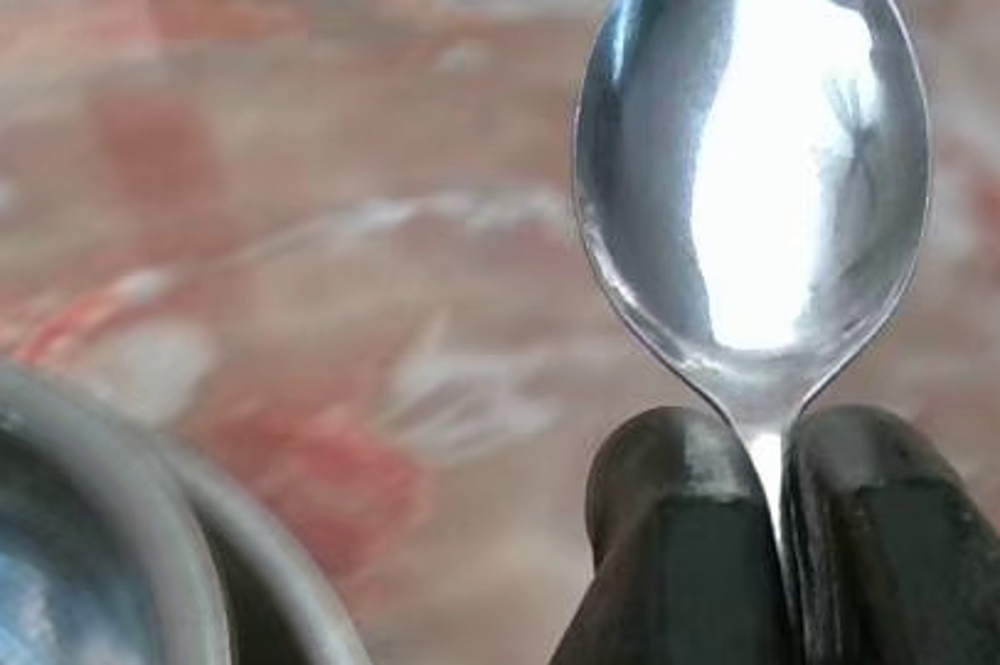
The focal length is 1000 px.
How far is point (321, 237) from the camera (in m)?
0.251
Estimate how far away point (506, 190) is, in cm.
26.9
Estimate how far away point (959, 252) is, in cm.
25.9
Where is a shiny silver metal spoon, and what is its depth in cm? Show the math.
Position in the image: (752, 129)
Edge pixels: (577, 129), (907, 284)
Size in the image = √((907 - 577)² + (284 - 129)²) = 365 px
True size ≈ 4.2 cm
Distance = focal length · true size / size in the image = 1000 · 4.2 / 365 = 11.5 cm
